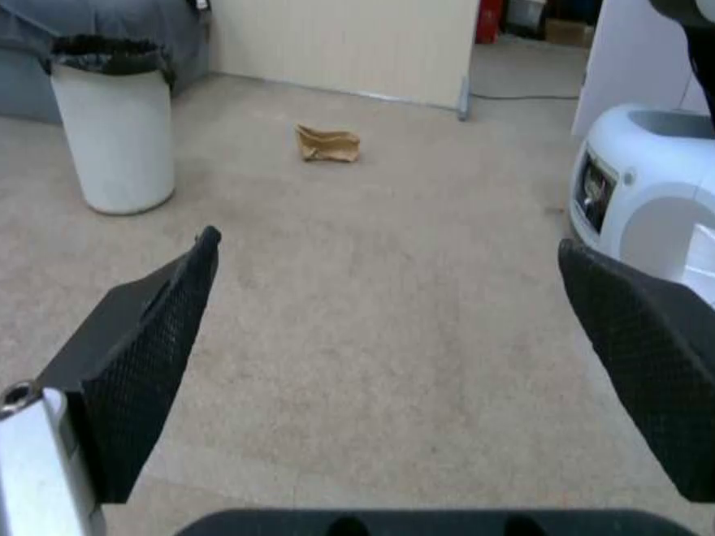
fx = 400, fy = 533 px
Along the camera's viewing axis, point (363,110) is 165.4 centimetres out.
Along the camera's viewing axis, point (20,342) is 60.7 centimetres out.
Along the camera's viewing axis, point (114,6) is 117.7 centimetres out.
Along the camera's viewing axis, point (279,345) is 63.8 centimetres out.
